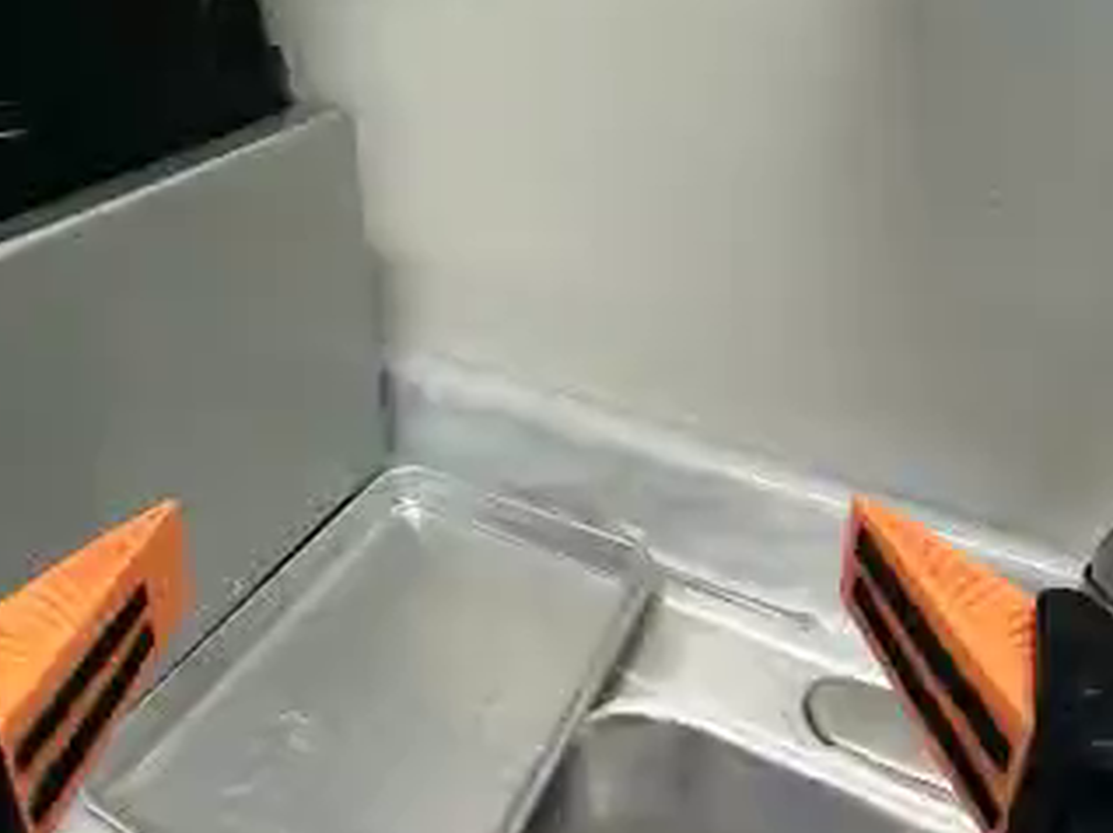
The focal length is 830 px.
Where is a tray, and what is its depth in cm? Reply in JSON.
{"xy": [341, 768], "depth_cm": 48.4}
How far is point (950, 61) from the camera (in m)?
0.426
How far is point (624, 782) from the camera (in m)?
0.532
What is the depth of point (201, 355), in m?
0.472
